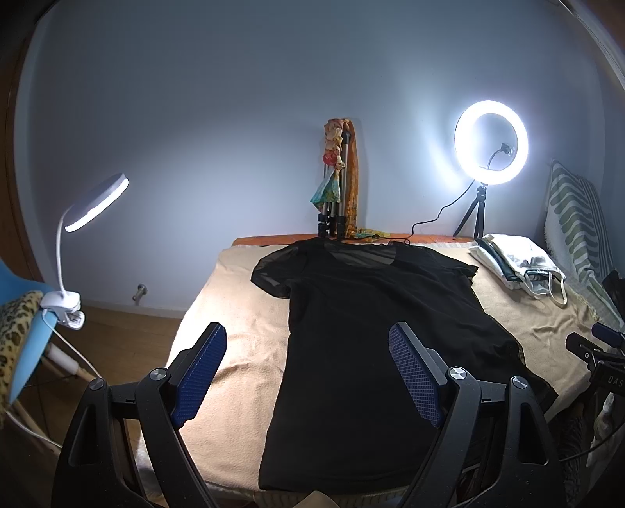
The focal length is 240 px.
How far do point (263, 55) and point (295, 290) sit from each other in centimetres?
60.3

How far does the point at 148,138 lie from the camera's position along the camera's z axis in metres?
0.547

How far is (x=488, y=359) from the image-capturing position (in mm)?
251

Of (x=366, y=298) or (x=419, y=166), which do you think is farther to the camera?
(x=419, y=166)

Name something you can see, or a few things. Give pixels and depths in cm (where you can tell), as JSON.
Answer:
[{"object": "black T-shirt", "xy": [375, 332], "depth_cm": 33.1}, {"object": "clip lamp", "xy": [94, 203]}, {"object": "tan blanket", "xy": [234, 313], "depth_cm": 38.1}]

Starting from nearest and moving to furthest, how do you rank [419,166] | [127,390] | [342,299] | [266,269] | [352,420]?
[127,390] < [352,420] < [342,299] < [266,269] < [419,166]

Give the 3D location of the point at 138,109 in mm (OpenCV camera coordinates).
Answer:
(-534, -468, 496)

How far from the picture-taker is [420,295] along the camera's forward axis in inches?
15.94

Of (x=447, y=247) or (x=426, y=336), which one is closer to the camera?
(x=426, y=336)

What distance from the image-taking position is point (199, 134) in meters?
0.558

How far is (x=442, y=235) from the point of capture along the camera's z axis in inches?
27.51

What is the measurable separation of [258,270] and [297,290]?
0.117 meters

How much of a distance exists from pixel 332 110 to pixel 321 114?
0.103 feet

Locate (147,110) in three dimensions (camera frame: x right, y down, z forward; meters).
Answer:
(-0.498, -0.455, 0.503)

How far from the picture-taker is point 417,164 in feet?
1.957

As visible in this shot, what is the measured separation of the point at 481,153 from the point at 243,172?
69.5 cm

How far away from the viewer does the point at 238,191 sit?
641 mm

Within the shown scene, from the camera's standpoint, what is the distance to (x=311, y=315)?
1.197ft
